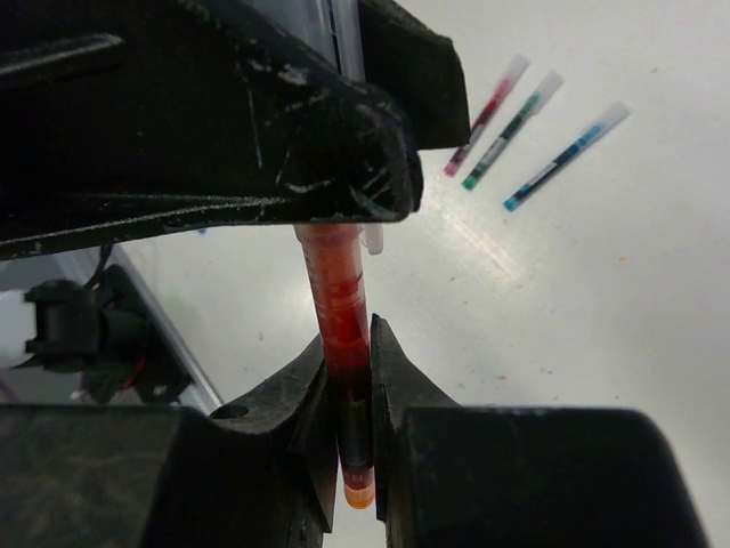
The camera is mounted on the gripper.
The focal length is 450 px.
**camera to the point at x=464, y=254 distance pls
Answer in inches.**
17.5 inches

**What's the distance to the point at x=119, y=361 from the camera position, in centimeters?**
50.5 centimeters

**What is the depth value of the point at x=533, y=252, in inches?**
16.7 inches

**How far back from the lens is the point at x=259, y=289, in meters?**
0.516 meters

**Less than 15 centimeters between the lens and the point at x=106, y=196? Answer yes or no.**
yes

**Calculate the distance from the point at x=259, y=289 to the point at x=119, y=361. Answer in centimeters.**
17.8 centimeters

